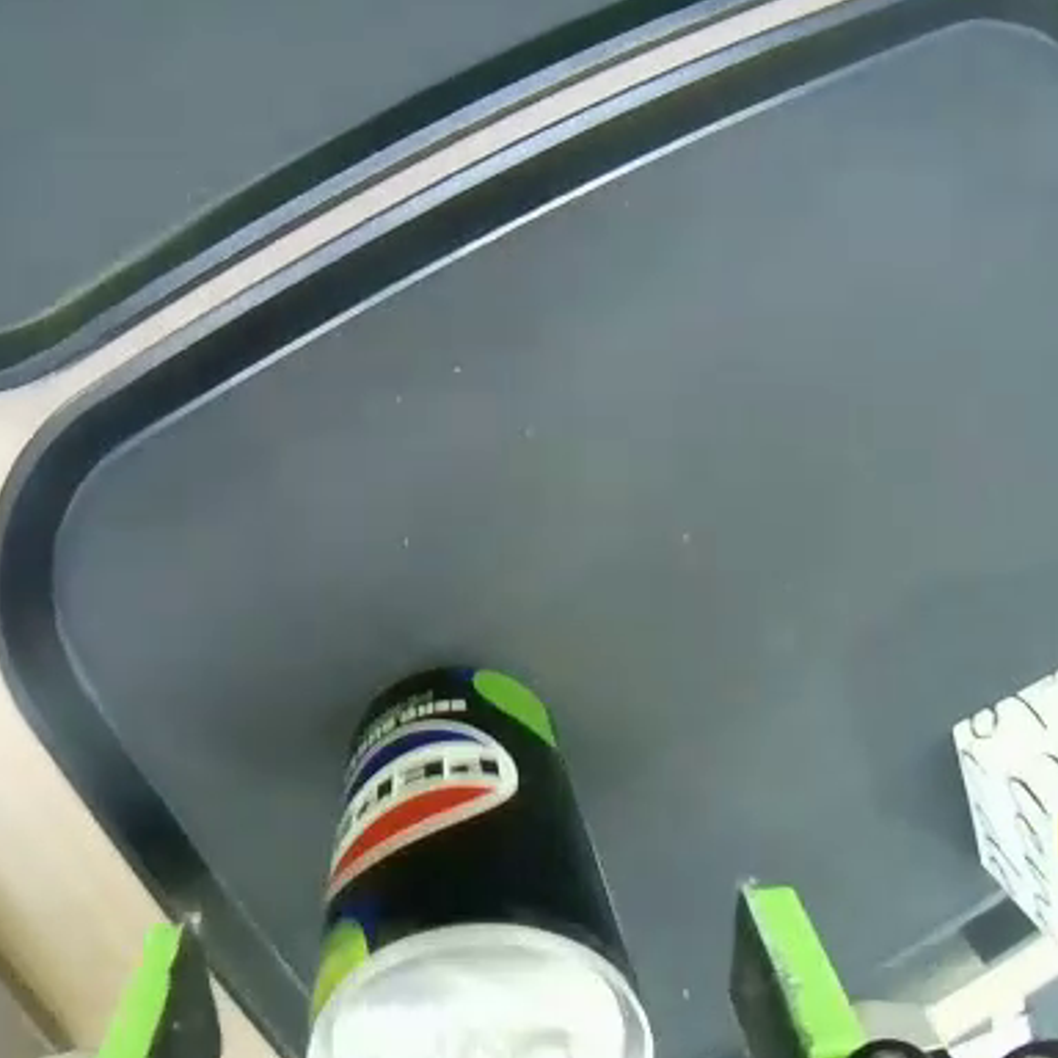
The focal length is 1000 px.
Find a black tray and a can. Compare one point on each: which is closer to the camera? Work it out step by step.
Black tray: at (803, 395), depth ≈ 22.4 cm
Can: at (480, 1053), depth ≈ 13.9 cm
Compare the depths: 13.9 < 22.4
Answer: can
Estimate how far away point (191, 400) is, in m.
0.22
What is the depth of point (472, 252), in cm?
21.2
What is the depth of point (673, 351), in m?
0.22
